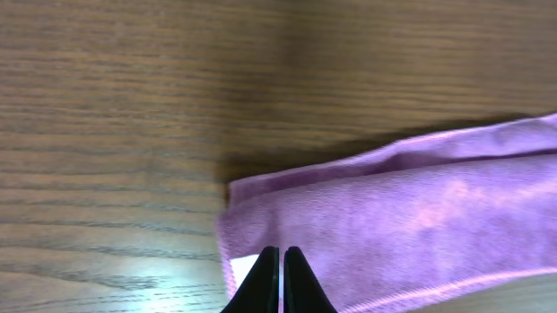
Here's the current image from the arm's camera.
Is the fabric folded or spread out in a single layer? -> The fabric is folded over.
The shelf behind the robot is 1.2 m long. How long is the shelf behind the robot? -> The shelf behind the robot is 1.2 m long.
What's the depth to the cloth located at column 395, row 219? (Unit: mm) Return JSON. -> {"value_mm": 180}
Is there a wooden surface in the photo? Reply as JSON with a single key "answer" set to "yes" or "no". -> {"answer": "yes"}
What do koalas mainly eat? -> Koalas mainly eat eucalyptus leaves.
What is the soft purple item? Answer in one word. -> Cloth
